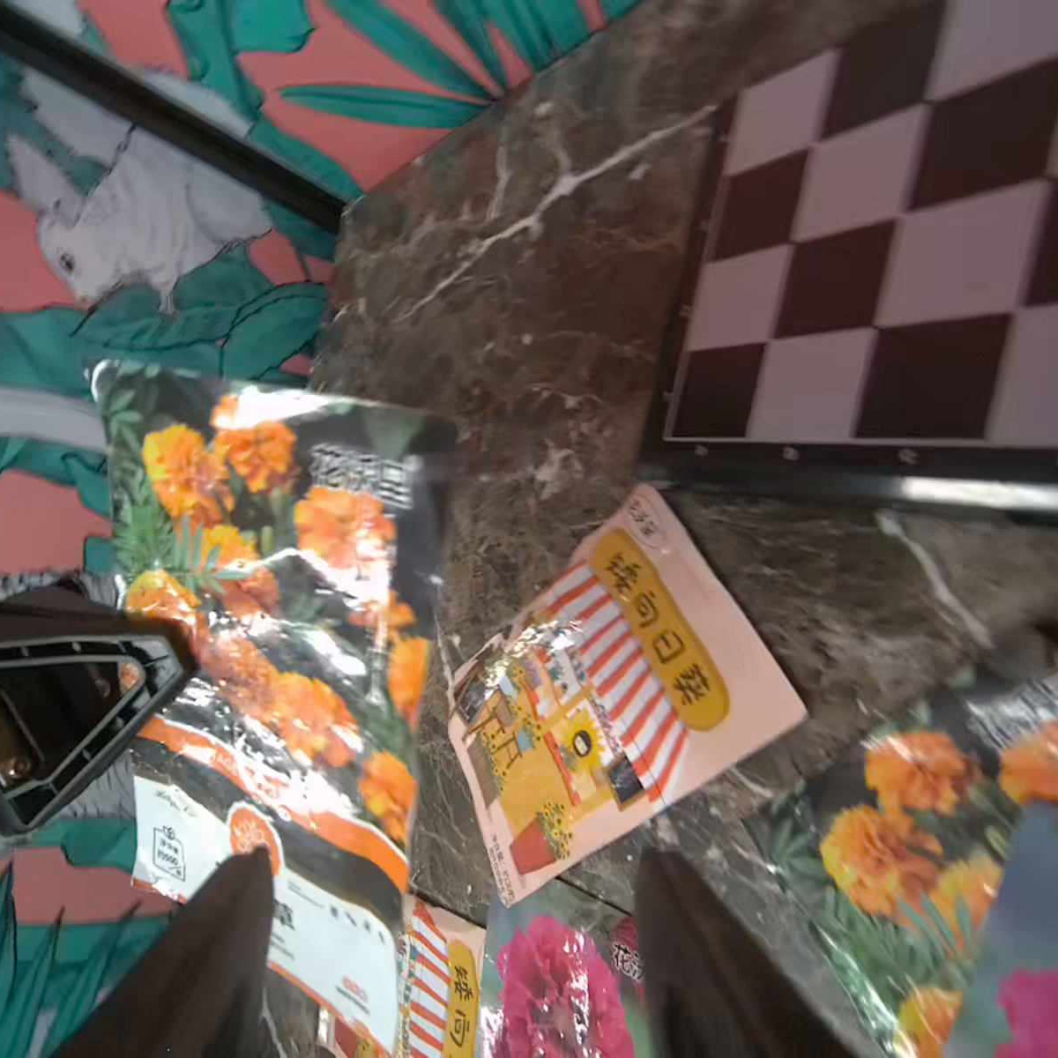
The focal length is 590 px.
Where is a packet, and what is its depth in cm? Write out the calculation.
Pixel: (628, 689)
Opposite edges: (526, 608), (659, 811)
Apparent span = √((659 − 526)² + (811 − 608)²) = 243 px
Real span ≈ 10.7 cm
Distance = focal length × real span / apparent span = 590 × 10.7 / 243 = 26.0 cm
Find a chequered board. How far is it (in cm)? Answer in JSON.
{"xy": [1004, 244], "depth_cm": 15.4}
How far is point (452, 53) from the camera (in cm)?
42.4
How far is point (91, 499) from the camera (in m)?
0.591
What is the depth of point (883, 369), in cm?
17.2
